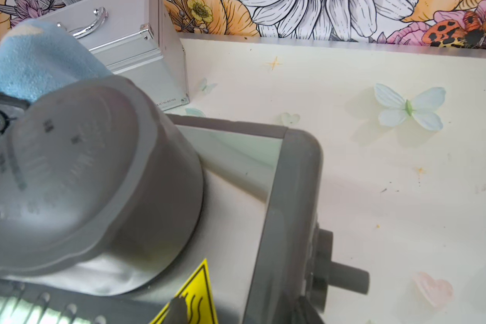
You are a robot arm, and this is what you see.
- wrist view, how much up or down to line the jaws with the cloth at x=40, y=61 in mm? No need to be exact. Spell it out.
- up: sixty-nine millimetres
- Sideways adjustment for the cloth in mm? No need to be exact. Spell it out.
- left: one hundred twenty-one millimetres
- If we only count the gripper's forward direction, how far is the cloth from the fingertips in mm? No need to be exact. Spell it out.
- one hundred millimetres
